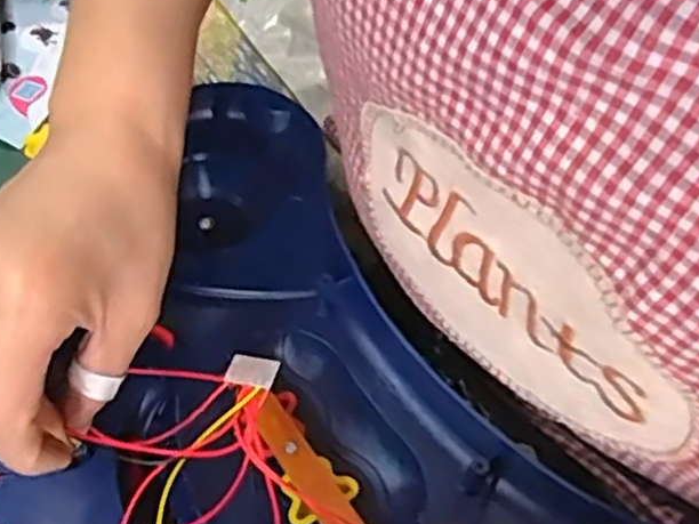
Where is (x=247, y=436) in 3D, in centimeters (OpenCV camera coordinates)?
(-3.5, 5.9, 27.5)

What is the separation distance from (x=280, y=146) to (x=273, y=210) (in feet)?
0.113

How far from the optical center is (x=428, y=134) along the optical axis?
23.0 cm

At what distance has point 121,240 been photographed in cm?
25.9

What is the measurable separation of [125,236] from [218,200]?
11.5 centimetres

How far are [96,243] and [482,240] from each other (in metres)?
0.116

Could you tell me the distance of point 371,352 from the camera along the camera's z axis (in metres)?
0.320

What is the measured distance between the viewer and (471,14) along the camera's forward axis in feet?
0.621

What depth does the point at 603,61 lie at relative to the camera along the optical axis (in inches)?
6.62

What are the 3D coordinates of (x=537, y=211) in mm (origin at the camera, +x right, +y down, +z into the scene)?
(44, -12, 211)

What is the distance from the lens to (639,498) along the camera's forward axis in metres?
0.321

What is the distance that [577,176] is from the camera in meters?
0.188

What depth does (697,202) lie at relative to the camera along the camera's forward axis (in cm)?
16.9

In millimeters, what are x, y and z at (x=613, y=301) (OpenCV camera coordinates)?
(60, 9, 204)

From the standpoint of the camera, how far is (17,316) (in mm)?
228
